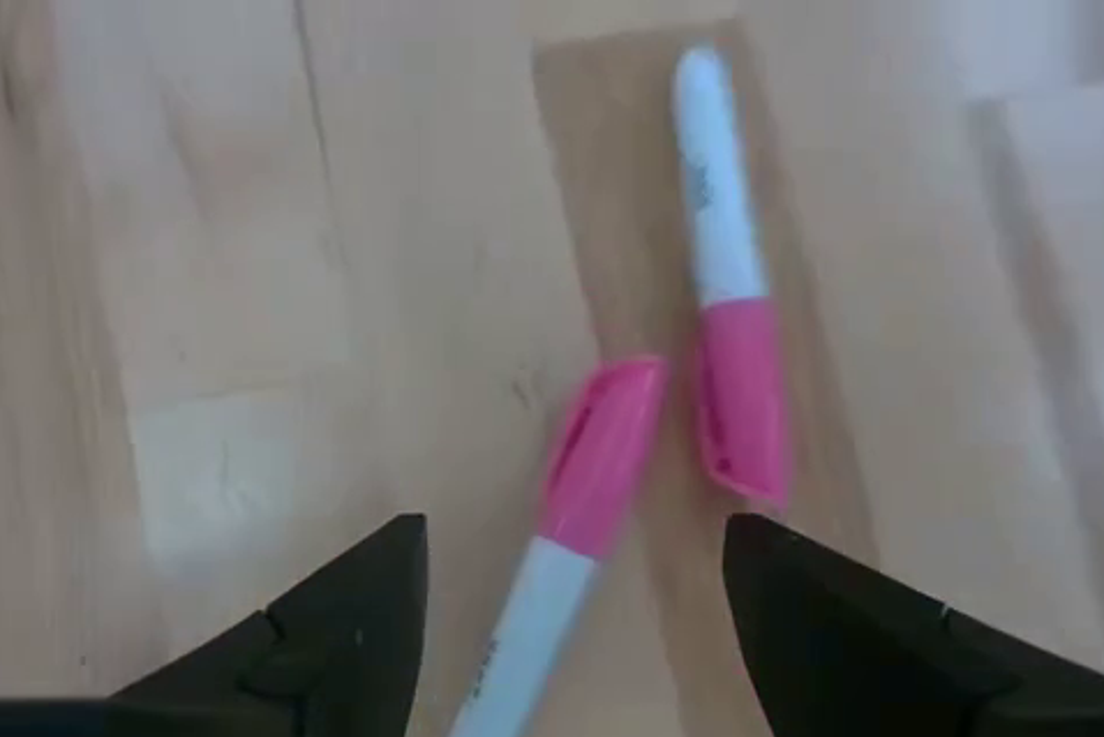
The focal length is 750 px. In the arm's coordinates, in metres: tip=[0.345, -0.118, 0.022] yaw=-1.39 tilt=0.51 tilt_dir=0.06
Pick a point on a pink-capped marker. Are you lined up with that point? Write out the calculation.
Pink-capped marker: pixel (599, 453)
Where the gripper would land: (564, 551)
Offset right in the picture ≈ 0.007 m
Offset up in the picture ≈ 0.017 m
Picture right, in the arm's axes = (cos(yaw), sin(yaw)) = (cos(-1.39), sin(-1.39)) = (0.180, -0.984)
Picture up, in the arm's axes = (-sin(yaw), cos(yaw)) = (0.984, 0.180)
Move = offset right · picture right + offset up · picture up = 0.007 · (0.180, -0.984) + 0.017 · (0.984, 0.180) = (0.018, -0.004) m
Target = tip + move = (0.345, -0.118) + (0.018, -0.004) = (0.363, -0.122) m
Distance to move = √(0.018² + (-0.004)²) = 0.018 m
Lined up (within 0.02 m)? 0.018 < 0.02, so yes
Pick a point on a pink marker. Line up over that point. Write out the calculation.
Pink marker: pixel (744, 414)
Where the gripper would land: (564, 551)
Offset right in the picture ≈ 0.034 m
Offset up in the picture ≈ 0.024 m
Picture right, in the arm's axes = (cos(yaw), sin(yaw)) = (cos(-1.39), sin(-1.39)) = (0.180, -0.984)
Picture up, in the arm's axes = (-sin(yaw), cos(yaw)) = (0.984, 0.180)
Move = offset right · picture right + offset up · picture up = 0.034 · (0.180, -0.984) + 0.024 · (0.984, 0.180) = (0.030, -0.029) m
Target = tip + move = (0.345, -0.118) + (0.030, -0.029) = (0.375, -0.147) m
Distance to move = √(0.030² + (-0.029)²) = 0.042 m
Lined up already (within 0.02 m)? 0.042 ≥ 0.02, so no
